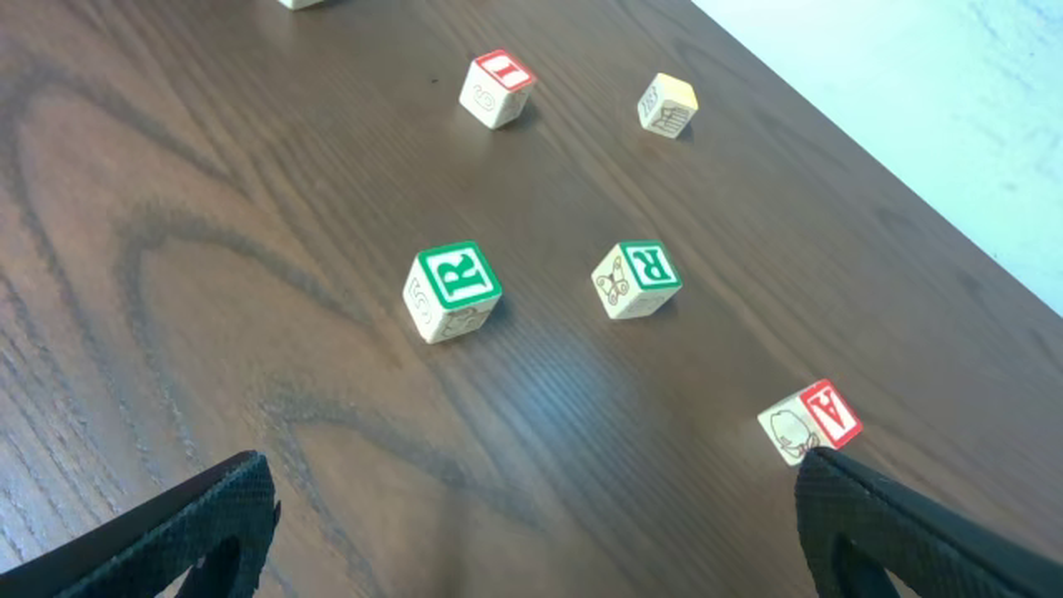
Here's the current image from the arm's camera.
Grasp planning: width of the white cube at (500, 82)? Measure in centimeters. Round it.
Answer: Approx. 4cm.
